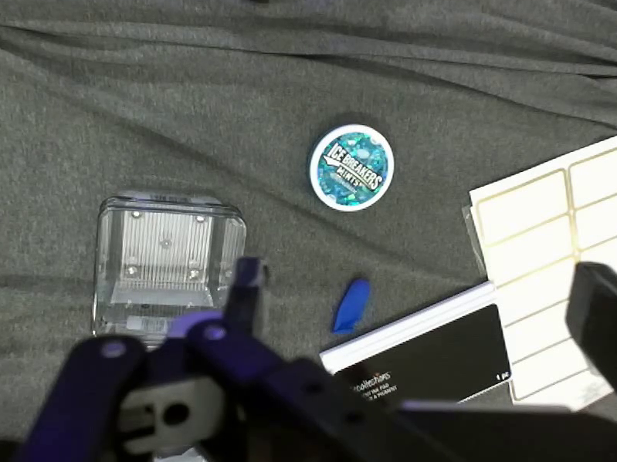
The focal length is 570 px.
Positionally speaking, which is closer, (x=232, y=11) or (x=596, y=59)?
(x=232, y=11)

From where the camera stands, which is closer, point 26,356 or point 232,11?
point 232,11

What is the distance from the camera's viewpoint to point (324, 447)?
0.080 m

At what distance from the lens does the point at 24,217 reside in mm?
460

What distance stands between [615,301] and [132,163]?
1.315ft

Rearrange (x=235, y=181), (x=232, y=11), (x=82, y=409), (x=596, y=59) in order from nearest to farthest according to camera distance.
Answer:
1. (x=82, y=409)
2. (x=232, y=11)
3. (x=235, y=181)
4. (x=596, y=59)

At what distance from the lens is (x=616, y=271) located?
2.052ft

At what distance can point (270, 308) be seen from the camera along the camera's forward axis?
53.3 cm

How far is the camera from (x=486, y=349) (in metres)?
0.607

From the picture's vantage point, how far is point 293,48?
46.1cm

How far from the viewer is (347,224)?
0.525 m

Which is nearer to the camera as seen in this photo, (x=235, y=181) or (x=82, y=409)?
(x=82, y=409)

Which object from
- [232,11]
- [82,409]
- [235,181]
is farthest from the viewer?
[235,181]

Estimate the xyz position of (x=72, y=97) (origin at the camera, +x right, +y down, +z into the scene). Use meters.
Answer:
(-0.181, -0.103, 0.436)

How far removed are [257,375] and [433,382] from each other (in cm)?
53.9

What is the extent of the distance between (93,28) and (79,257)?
186 millimetres

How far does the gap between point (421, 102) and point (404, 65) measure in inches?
1.46

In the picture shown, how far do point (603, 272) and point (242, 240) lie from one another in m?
0.355

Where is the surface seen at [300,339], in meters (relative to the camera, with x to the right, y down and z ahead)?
(-0.008, 0.106, 0.552)

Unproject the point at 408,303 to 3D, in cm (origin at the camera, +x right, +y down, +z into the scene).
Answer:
(10.1, 7.3, 57.1)

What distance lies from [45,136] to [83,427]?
0.408 metres

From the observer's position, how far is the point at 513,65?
509 mm

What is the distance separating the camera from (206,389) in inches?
4.42
